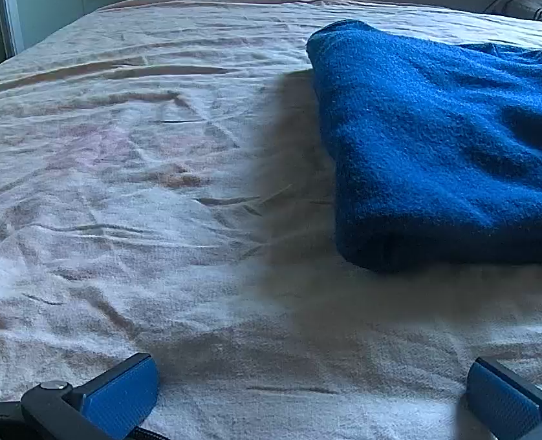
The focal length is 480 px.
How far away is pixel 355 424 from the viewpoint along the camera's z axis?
12.8cm

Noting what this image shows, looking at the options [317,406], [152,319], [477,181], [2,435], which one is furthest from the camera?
[477,181]

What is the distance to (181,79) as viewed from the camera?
0.37 m

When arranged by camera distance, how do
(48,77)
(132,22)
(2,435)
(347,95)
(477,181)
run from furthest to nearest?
(132,22) → (48,77) → (347,95) → (477,181) → (2,435)

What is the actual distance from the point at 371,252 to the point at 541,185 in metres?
0.09

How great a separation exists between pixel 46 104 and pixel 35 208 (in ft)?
0.51

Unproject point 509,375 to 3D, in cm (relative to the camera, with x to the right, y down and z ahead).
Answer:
(6.3, 4.1, 11.3)

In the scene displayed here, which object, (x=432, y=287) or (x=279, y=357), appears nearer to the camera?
(x=279, y=357)

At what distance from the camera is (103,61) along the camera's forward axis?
40.8 centimetres

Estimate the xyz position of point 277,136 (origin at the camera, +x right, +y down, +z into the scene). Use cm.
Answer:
(0.3, -4.9, 27.8)

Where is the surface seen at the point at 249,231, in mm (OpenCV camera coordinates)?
(-9, 5, 206)

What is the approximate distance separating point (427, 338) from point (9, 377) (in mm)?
143

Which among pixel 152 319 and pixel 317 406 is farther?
pixel 152 319

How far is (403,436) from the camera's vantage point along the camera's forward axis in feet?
0.40

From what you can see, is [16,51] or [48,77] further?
[16,51]

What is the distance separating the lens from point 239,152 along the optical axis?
0.27 meters

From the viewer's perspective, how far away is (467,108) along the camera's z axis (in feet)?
0.74

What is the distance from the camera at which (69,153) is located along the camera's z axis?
271 millimetres

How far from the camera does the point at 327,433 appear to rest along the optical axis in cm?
12.6

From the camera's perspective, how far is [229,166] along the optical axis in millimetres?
251

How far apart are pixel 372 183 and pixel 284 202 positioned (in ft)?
0.20

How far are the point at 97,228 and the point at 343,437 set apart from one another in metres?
0.14

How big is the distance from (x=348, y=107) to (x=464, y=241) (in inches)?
3.09
